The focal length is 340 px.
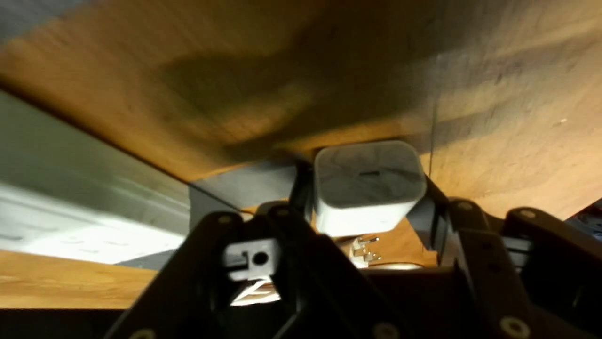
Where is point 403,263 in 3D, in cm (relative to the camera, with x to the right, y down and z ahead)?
(14.0, 12.8, 47.7)

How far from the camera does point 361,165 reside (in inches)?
5.18

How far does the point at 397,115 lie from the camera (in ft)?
0.402

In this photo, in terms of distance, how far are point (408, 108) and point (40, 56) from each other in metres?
0.104

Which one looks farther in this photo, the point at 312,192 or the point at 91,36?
the point at 312,192

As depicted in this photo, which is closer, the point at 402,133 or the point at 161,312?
the point at 161,312

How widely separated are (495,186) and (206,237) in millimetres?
188

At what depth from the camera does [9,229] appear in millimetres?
96

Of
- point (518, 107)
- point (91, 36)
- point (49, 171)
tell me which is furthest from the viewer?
point (518, 107)

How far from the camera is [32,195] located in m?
0.089

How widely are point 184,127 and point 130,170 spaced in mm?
28

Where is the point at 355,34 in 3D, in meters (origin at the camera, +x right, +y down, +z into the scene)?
(0.013, -0.033, 0.084)

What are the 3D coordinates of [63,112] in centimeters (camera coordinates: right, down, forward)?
(-6.8, -1.7, 9.8)

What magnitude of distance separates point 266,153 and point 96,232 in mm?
65

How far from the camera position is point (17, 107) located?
0.089 metres

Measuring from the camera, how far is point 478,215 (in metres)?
0.115

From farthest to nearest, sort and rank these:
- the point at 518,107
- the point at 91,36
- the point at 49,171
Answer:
the point at 518,107 → the point at 49,171 → the point at 91,36

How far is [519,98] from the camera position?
122mm

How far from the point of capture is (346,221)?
0.138 meters

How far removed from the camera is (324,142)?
135 mm

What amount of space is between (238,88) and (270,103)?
1.3 centimetres

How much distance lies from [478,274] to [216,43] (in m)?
0.082
